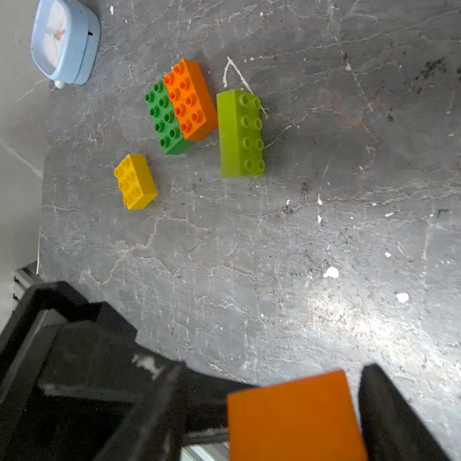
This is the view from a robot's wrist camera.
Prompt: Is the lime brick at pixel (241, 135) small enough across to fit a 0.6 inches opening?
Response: No

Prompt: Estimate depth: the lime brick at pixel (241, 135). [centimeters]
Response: 27.1 centimeters

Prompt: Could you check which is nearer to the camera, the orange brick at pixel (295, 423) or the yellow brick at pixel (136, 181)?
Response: The orange brick

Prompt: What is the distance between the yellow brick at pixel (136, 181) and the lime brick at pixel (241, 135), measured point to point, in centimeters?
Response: 15.3 centimeters

